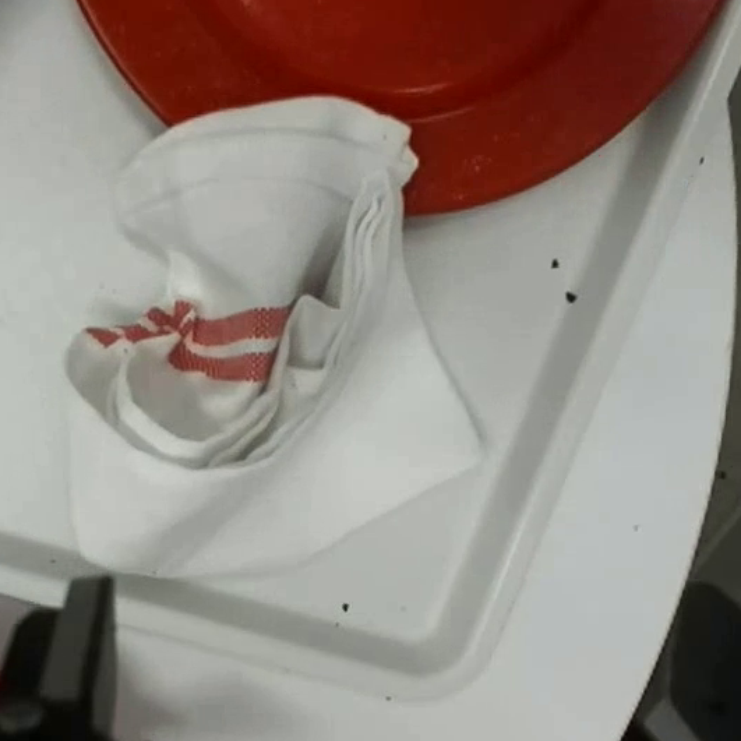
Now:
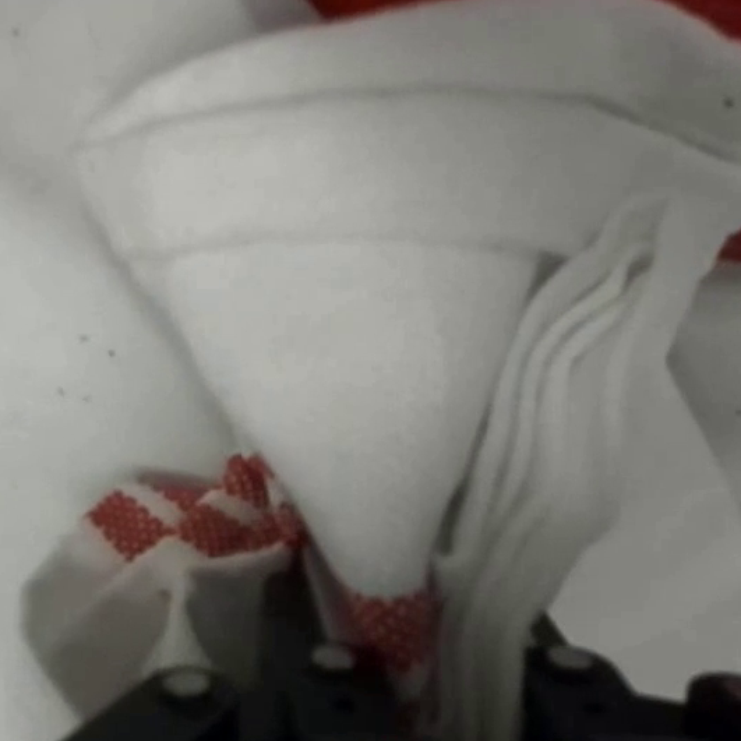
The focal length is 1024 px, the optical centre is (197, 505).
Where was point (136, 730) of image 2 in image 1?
on the gripper
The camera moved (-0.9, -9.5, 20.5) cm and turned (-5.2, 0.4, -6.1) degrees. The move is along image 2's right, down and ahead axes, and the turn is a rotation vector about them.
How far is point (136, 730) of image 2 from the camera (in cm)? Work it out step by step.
Same point in image 1: it moves with the camera, so can't triangulate
Estimated depth ≈ 11.4 cm
